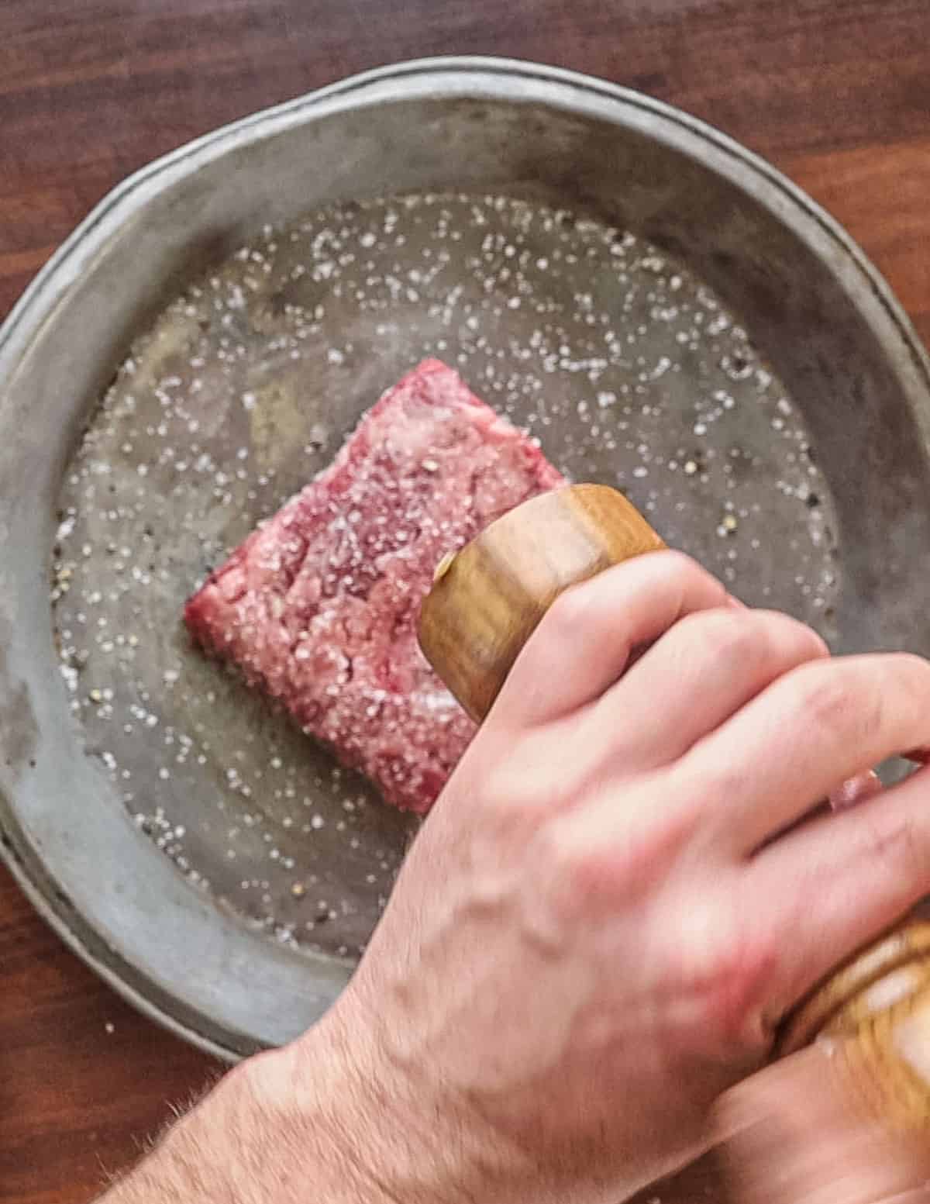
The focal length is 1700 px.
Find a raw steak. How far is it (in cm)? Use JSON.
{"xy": [373, 581], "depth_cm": 50.3}
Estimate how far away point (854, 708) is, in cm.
35.3
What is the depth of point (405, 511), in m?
0.503
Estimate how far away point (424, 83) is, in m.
0.514
